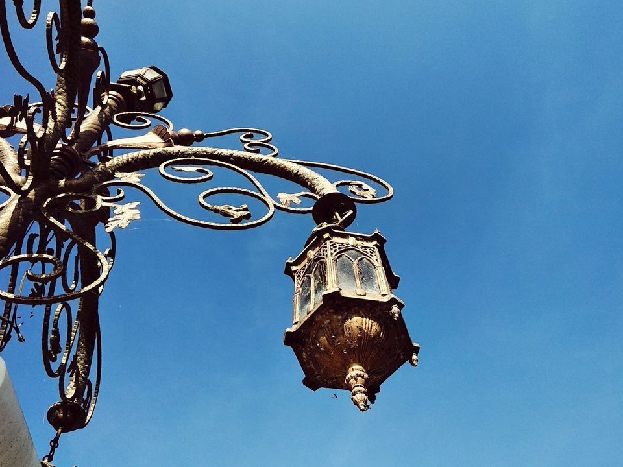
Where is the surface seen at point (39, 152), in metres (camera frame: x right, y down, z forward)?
(-1.30, -0.39, 2.82)

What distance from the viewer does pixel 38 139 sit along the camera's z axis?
112 inches

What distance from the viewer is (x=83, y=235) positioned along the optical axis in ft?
11.6

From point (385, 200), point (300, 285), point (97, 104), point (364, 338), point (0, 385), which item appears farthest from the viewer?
point (97, 104)

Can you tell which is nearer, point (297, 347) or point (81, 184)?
point (297, 347)

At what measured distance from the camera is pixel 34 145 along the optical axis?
2762 millimetres

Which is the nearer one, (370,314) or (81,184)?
(370,314)

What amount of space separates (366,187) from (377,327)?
1.35 m

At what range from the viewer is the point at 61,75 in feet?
10.5

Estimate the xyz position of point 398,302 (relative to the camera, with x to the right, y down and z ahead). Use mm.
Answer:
(355, 283, 2356)

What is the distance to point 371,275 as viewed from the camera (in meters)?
2.51

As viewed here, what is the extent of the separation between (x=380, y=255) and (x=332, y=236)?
0.24m

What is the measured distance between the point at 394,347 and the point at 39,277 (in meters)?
1.58

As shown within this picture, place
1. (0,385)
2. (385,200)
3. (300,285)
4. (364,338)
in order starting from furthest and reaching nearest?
(385,200) > (300,285) > (364,338) > (0,385)

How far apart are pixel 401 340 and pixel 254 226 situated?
950mm

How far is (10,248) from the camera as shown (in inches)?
105

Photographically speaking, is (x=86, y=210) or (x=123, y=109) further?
(x=123, y=109)

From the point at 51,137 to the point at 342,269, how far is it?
5.49ft

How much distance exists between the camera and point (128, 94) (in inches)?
187

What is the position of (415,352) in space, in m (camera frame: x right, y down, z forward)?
(0.43, 0.49, 2.37)

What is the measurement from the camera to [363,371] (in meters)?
2.23

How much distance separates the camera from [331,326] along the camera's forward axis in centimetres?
228

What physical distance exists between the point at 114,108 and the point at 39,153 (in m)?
1.75
